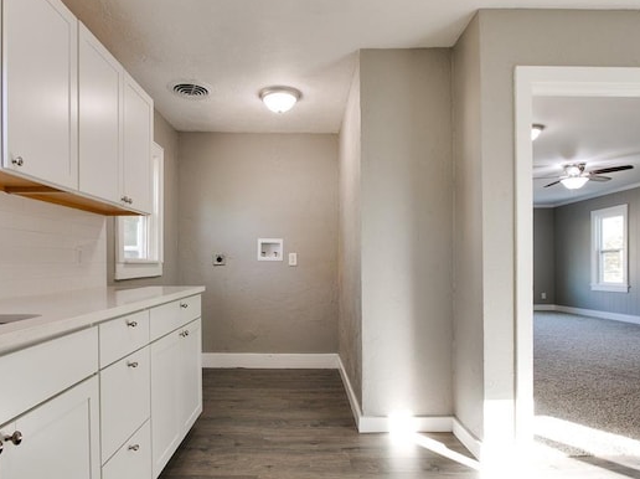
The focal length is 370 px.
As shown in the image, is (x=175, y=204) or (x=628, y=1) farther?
(x=175, y=204)

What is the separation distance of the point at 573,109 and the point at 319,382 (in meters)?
3.47

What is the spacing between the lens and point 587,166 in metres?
5.78

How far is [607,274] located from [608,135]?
4.53 m

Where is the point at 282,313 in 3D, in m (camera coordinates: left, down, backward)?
(0.40, 0.77, -3.83)

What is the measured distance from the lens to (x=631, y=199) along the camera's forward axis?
7051 mm

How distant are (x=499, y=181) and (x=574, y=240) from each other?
7936mm

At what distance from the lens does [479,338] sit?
2007 mm

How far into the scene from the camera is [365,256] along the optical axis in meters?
2.40

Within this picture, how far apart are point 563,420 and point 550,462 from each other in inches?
24.5

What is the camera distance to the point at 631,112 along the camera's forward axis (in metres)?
3.73

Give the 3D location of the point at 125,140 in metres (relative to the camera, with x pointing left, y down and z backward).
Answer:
(1.11, -0.56, -2.14)

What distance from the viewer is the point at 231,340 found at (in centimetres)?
377

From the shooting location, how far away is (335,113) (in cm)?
346

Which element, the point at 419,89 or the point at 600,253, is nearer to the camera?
the point at 419,89

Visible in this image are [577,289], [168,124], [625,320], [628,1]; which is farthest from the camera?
[577,289]

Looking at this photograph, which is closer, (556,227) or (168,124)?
(168,124)

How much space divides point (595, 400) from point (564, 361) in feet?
4.43

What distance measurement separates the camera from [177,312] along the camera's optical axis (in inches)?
77.1

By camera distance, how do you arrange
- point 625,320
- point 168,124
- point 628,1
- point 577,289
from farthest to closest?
point 577,289
point 625,320
point 168,124
point 628,1

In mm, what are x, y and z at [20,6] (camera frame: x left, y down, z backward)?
(1039, -801, -1310)

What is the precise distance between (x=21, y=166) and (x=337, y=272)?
2897mm

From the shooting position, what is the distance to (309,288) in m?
3.87
